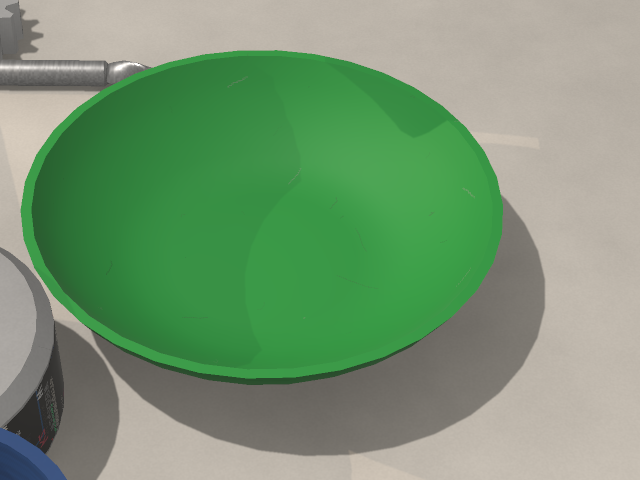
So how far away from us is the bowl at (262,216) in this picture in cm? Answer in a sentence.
The bowl at (262,216) sits 41.8 cm from the camera.

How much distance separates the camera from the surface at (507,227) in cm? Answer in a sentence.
From the viewpoint of this photo, the surface at (507,227) is 42.4 cm away.

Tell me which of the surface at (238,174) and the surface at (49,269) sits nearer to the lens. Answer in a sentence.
Of the surface at (238,174) and the surface at (49,269), the one in front from the camera's view is the surface at (49,269).

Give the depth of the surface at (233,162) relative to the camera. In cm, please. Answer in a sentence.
The camera is separated from the surface at (233,162) by 43.2 cm.

